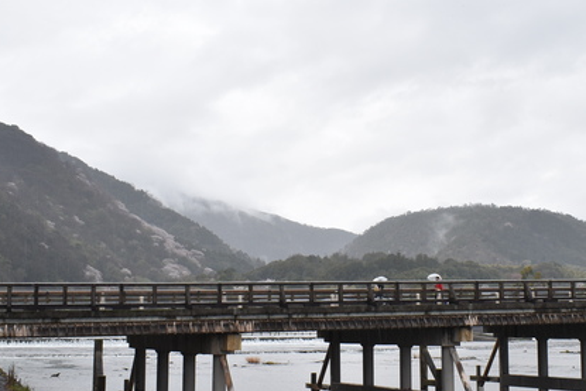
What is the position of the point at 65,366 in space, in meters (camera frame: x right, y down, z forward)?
(-19.37, 14.59, 72.01)

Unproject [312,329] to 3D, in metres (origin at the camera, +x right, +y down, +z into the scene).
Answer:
(0.72, 4.80, 29.79)

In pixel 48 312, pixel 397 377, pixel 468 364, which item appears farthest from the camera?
pixel 468 364

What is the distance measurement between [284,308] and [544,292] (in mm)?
14952

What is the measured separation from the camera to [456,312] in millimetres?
32786

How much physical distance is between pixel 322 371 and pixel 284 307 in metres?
12.4

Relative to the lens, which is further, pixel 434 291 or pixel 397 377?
pixel 397 377

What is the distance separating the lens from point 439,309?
108 ft

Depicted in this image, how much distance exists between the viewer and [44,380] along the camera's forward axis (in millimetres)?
55243

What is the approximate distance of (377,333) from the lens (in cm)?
3506

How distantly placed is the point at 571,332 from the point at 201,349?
1905 centimetres

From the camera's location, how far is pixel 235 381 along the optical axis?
55940 millimetres

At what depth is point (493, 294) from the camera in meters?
36.0

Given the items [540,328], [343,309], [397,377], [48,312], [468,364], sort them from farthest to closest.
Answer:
[468,364], [397,377], [540,328], [343,309], [48,312]

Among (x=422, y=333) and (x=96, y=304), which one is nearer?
(x=96, y=304)

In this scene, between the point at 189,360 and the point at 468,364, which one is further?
the point at 468,364

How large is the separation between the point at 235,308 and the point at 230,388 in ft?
8.82

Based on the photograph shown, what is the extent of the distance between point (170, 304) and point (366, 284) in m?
8.37

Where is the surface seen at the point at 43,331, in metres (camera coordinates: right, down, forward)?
(-7.60, 4.13, 25.67)

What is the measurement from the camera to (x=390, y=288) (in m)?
32.9

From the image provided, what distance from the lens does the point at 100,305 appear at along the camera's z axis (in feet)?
87.4

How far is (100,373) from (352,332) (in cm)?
1284

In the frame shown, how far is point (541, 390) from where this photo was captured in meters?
39.7
